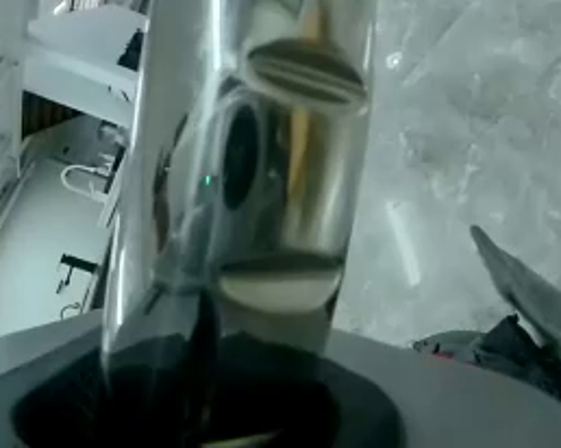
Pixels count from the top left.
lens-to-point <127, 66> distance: 12.3ft
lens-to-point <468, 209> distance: 2.8ft
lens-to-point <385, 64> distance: 4.1ft
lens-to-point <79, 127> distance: 18.7ft
